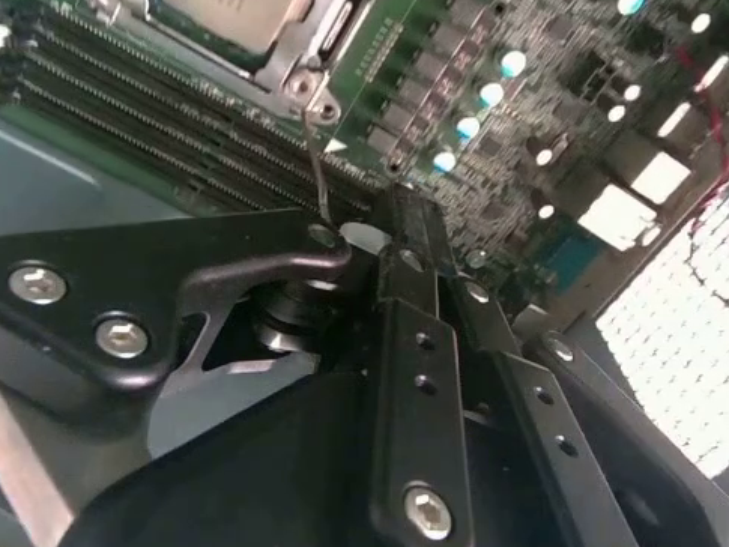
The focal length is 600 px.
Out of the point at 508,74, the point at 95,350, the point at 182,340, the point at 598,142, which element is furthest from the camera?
the point at 598,142

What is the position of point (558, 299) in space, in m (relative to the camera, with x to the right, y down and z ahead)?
(0.078, 0.010, 0.239)

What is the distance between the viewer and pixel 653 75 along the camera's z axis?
0.20m

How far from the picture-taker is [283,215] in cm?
11.0

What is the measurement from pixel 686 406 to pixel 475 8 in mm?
138

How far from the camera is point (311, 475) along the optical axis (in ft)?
0.23

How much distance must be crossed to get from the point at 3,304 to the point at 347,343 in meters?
0.06

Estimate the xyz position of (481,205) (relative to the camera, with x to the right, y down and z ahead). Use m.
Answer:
(0.047, -0.027, 0.235)

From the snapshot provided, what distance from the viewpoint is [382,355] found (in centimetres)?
8.6

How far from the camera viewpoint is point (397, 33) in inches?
7.96

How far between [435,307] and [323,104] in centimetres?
12.7

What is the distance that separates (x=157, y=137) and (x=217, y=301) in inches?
5.86

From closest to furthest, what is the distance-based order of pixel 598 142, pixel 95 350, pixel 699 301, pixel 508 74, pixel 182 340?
1. pixel 95 350
2. pixel 182 340
3. pixel 699 301
4. pixel 508 74
5. pixel 598 142

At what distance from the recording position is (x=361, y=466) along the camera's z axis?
69 millimetres

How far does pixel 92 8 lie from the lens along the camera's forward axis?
19.6 centimetres

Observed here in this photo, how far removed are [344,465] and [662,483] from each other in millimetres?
54

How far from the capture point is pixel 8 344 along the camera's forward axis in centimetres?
6.6

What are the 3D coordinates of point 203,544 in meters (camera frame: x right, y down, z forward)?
(-0.015, 0.026, 0.058)

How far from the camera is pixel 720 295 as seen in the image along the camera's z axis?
172mm

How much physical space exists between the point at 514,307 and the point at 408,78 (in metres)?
0.10

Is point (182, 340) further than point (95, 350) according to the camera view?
Yes

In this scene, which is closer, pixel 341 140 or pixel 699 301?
pixel 699 301

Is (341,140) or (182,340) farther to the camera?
(341,140)
